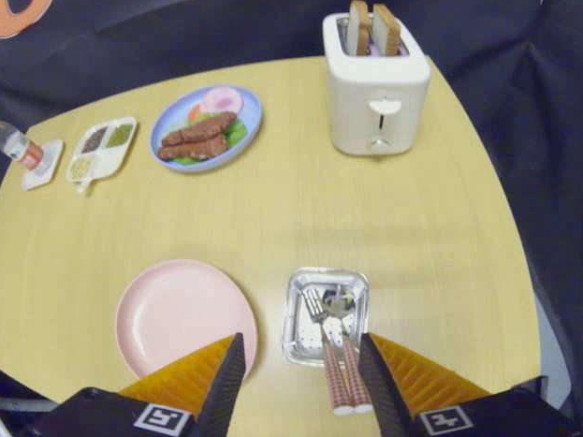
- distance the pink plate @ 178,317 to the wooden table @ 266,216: 7.9 inches
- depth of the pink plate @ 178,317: 14.2 inches
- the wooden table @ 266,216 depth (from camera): 16.4 inches
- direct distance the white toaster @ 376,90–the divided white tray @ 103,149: 20.8 inches
